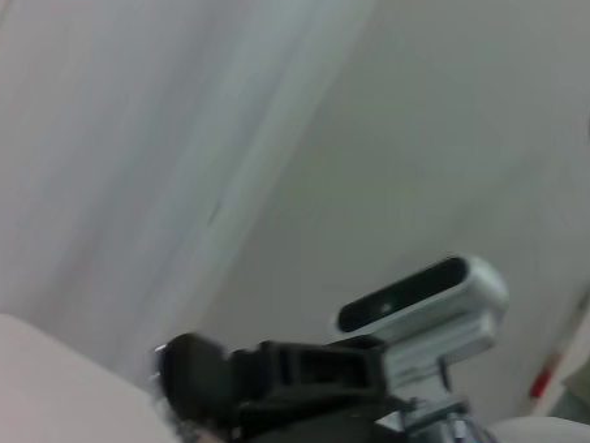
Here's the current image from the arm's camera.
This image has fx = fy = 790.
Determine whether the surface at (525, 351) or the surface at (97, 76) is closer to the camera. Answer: The surface at (97, 76) is nearer.
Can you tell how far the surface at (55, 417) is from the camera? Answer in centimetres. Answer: It's about 64.5 centimetres away.
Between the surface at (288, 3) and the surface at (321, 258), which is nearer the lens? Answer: The surface at (288, 3) is closer to the camera.
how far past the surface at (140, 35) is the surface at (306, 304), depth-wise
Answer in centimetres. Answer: Around 83.9 centimetres deeper.
